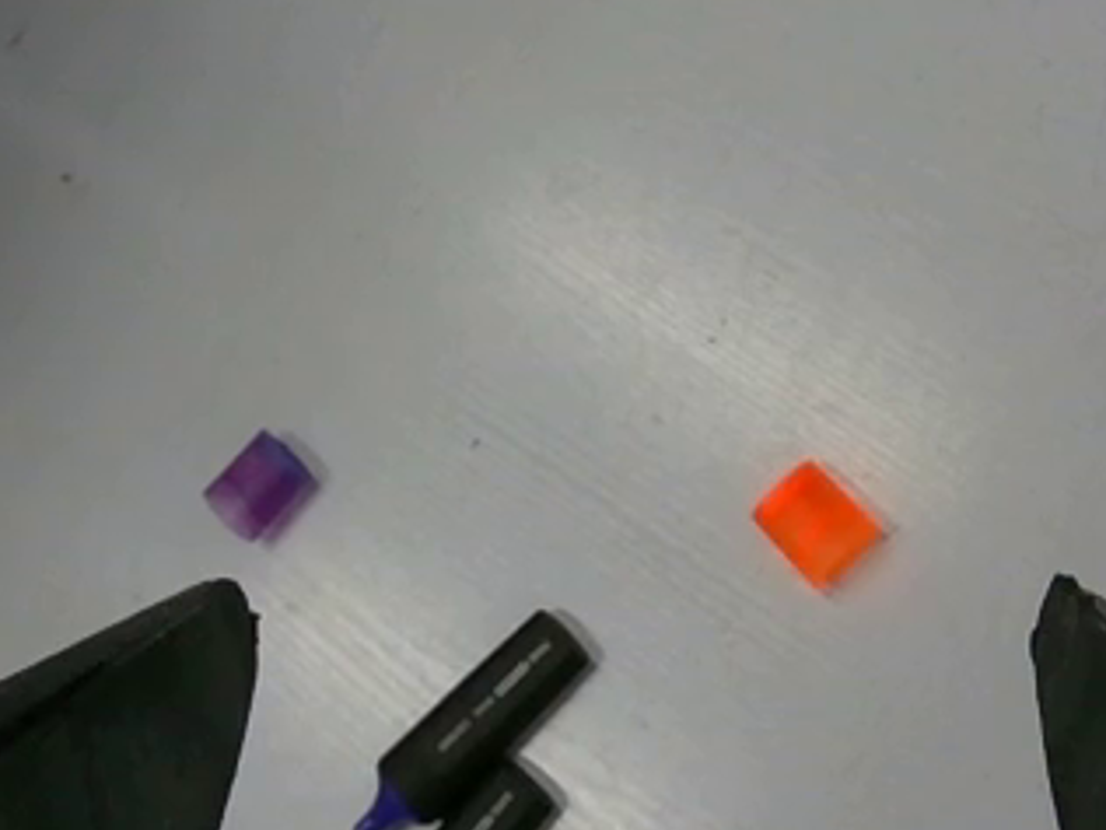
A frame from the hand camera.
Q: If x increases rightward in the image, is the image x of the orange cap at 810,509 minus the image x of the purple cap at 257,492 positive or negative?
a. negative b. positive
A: b
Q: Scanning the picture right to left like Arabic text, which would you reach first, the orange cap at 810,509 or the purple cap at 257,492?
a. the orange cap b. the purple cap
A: a
